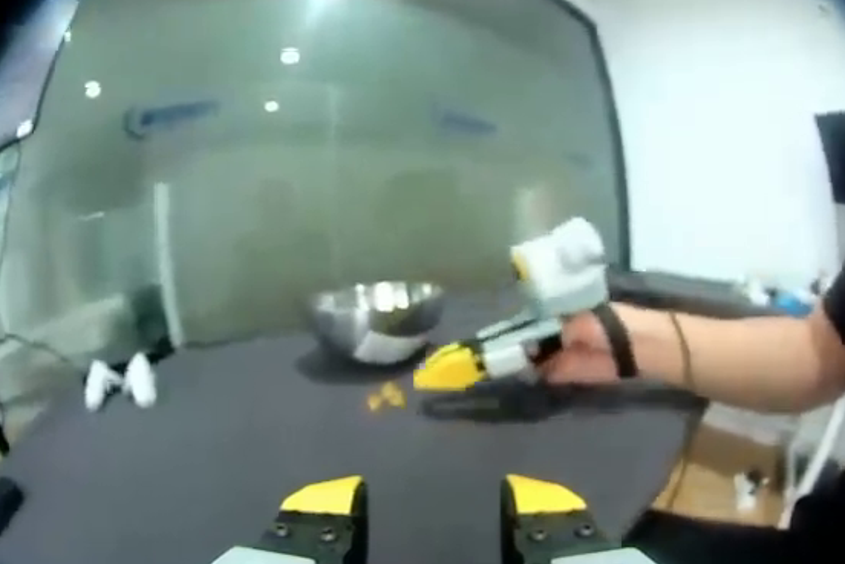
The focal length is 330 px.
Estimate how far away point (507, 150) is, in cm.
93.7
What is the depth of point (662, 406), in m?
0.26
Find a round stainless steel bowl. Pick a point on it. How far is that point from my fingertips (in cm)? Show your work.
Where the fingertips would meet: at (429, 450), depth ≈ 12.4 cm
Round stainless steel bowl: at (377, 319), depth ≈ 35.3 cm
Ahead = object depth - fingertip depth = 35.3 - 12.4 = 22.9 cm
Right of the fingertips ≈ -6.2 cm
Down from the fingertips ≈ -5.6 cm
Distance = √(ahead² + right² + down²) = √(22.9² + (-6.2)² + (-5.6)²) = 24.4 cm
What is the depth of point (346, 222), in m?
0.74
